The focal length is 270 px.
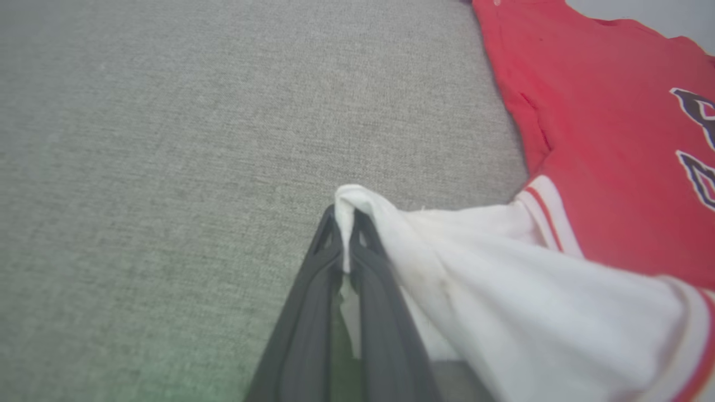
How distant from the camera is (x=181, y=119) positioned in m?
0.127

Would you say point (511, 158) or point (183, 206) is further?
point (511, 158)

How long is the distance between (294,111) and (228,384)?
4.46 inches

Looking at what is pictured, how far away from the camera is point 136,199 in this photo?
10.3 cm

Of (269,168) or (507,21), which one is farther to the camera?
(507,21)

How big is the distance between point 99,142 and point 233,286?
9.5 centimetres

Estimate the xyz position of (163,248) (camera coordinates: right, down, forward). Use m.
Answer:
(-0.069, 0.020, 0.095)

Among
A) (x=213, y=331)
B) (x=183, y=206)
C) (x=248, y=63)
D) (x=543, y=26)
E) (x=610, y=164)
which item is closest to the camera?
(x=213, y=331)

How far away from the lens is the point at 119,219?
3.87 inches

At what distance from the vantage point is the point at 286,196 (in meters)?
0.110

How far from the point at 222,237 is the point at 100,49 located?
0.530 ft

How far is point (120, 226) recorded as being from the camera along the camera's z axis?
3.81 inches

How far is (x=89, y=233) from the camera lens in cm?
9.5

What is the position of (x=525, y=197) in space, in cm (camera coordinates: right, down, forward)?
(6.8, 0.2, 10.9)

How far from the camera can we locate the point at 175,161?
11.4cm

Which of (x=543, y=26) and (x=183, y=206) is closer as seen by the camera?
(x=183, y=206)

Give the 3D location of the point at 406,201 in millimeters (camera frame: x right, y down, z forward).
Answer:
(21, 4, 113)

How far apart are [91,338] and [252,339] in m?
0.050

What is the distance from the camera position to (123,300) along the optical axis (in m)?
0.085

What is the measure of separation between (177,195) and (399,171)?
92 mm

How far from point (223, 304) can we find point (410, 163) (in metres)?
0.092

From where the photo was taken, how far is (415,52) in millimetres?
179

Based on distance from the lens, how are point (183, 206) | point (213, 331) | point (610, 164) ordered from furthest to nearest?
point (610, 164)
point (183, 206)
point (213, 331)
